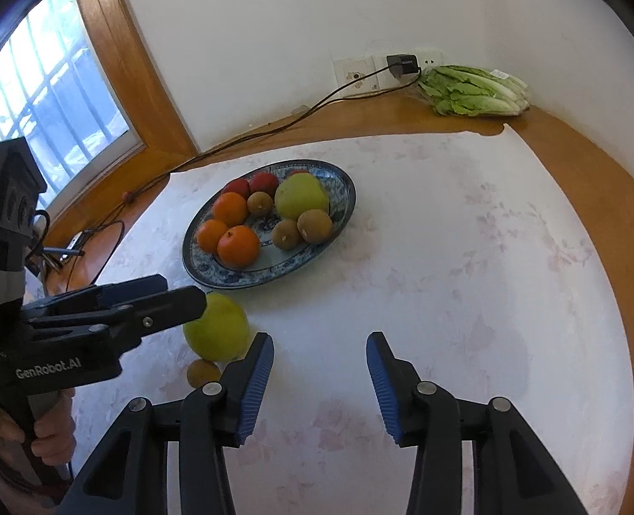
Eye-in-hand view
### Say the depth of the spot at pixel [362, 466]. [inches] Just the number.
4.1

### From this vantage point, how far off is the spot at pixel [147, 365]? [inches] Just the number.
7.1

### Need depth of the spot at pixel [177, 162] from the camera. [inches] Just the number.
19.3

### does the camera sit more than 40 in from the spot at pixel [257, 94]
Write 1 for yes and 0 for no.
0

